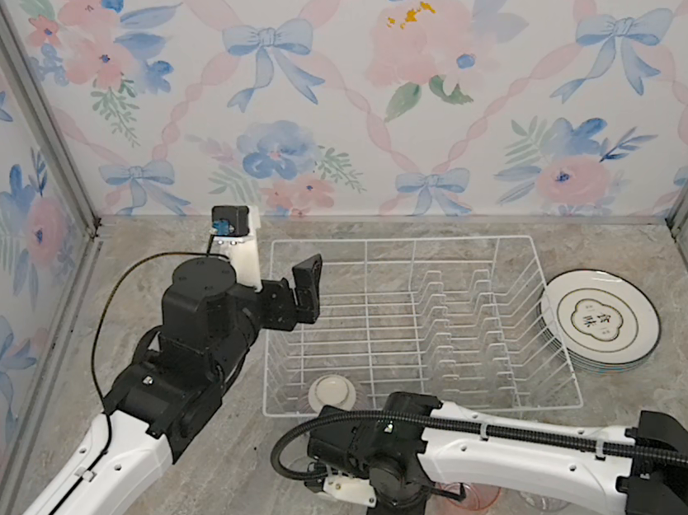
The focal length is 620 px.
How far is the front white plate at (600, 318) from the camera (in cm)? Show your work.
Actual span ≈ 19.4 cm
Edges: (544, 318), (657, 318)
Apparent span = 657 - 544 = 113 px
Depth = focal length × actual span / apparent span = 620 × 19.4 / 113 = 106.4 cm
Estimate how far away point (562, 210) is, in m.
1.264
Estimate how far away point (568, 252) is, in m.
1.180
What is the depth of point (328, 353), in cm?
103.7
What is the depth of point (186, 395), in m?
0.534
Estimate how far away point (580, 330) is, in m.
1.033
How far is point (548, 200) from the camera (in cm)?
124.1
